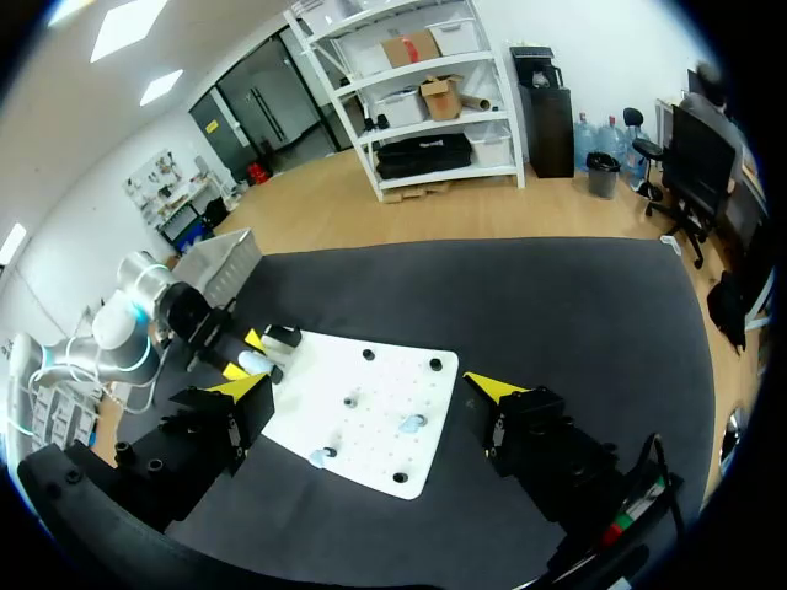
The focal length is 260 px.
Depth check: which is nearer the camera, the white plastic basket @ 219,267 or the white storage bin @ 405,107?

the white plastic basket

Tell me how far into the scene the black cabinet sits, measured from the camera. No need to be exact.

1184 mm

